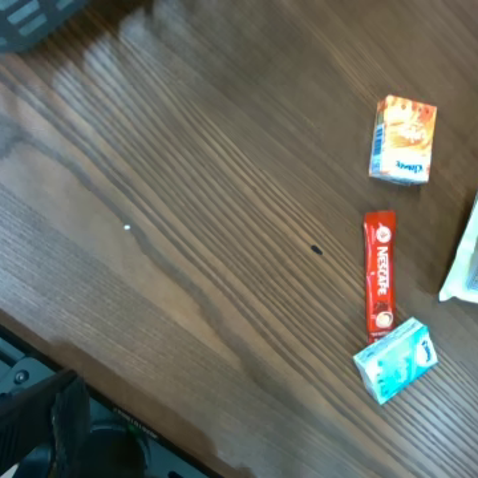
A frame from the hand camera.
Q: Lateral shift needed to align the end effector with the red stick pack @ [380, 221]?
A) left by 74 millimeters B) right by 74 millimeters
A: B
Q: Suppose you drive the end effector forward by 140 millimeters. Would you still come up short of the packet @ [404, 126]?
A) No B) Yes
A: B
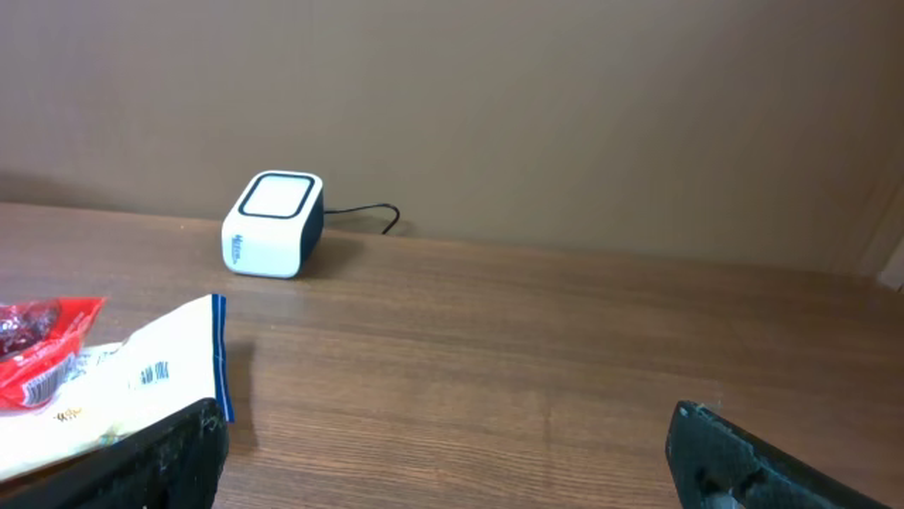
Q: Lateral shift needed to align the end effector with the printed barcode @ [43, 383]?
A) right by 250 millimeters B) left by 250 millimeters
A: B
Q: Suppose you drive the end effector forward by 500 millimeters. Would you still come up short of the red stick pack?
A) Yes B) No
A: B
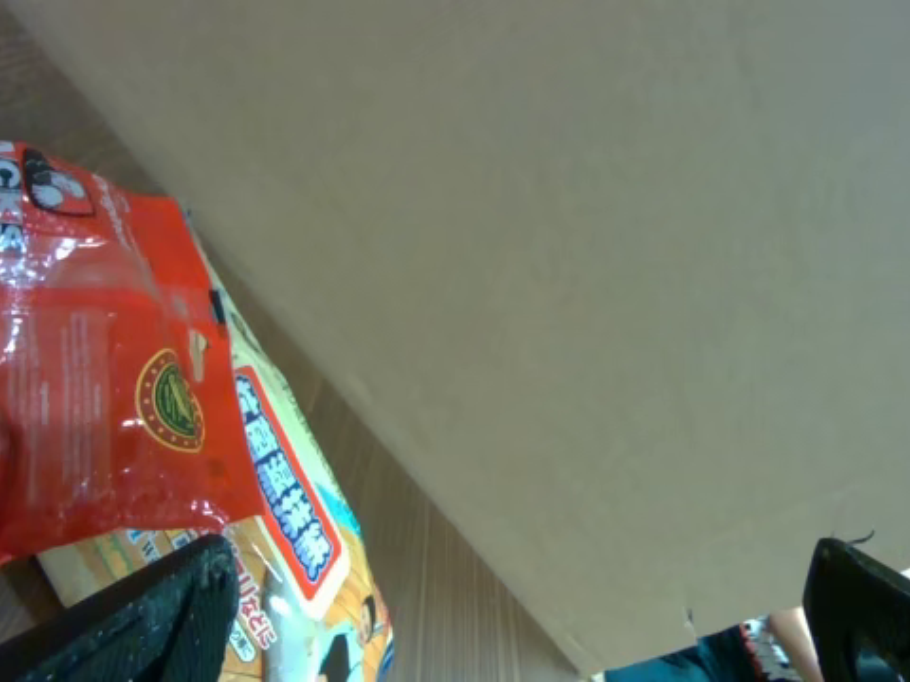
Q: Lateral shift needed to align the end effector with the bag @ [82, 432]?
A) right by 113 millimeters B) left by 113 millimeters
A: B
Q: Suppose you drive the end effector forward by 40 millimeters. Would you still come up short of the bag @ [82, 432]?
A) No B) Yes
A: B
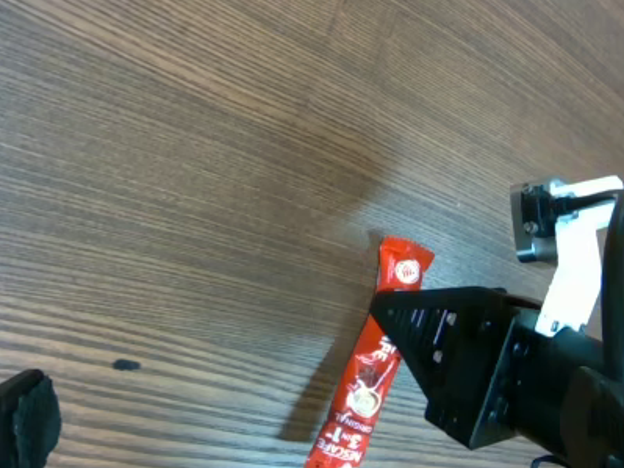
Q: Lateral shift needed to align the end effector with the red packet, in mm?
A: right by 15 millimeters
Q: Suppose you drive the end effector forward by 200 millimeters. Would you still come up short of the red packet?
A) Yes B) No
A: B
